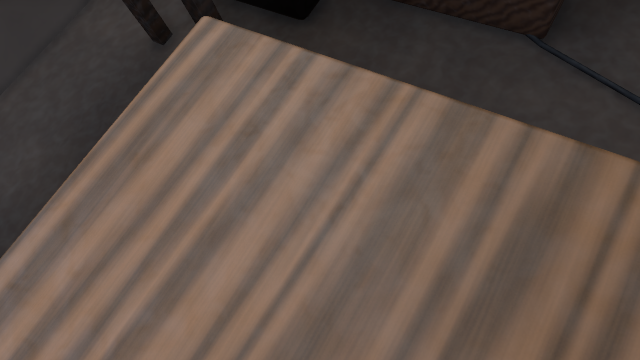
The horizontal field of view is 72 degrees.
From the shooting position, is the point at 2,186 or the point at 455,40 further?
the point at 2,186

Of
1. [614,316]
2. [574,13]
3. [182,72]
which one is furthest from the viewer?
[574,13]

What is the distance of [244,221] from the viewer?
17.72 inches

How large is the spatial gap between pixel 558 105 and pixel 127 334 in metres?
1.222

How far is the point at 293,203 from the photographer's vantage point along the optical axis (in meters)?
0.448

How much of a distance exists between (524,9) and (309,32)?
686mm

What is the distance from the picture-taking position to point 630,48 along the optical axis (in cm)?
125.3

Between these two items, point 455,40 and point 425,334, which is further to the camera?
point 455,40

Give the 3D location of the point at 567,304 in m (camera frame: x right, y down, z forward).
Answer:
(0.202, 0.101, 0.356)

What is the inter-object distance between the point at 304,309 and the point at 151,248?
0.180 m

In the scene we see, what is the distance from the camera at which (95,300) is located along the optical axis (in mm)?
446

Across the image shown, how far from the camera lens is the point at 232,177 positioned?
0.477m

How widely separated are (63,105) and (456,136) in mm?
1638

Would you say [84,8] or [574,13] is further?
[84,8]

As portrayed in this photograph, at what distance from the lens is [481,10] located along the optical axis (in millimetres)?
1346

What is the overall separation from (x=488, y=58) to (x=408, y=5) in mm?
350

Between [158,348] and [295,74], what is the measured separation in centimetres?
32.9

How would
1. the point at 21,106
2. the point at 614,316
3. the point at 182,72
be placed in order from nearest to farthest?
1. the point at 614,316
2. the point at 182,72
3. the point at 21,106

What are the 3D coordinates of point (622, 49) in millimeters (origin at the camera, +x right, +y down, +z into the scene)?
(870, -375, 1257)

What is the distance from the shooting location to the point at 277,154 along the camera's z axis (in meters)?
0.478

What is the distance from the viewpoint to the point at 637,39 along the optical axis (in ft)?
4.138

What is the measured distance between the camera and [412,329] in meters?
0.372

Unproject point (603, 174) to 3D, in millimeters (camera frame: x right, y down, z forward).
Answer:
(257, -5, 396)
